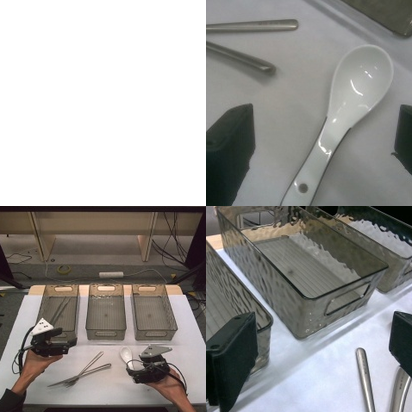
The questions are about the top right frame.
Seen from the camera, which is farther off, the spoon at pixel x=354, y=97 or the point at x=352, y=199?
the spoon at pixel x=354, y=97

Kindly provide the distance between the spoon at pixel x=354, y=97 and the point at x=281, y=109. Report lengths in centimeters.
approx. 5.8 centimeters

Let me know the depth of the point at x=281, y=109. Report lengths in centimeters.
approx. 17.3 centimeters

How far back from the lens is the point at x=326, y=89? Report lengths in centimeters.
approx. 18.0 centimeters

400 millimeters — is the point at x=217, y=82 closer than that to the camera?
yes

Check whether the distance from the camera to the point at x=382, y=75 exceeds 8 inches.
no

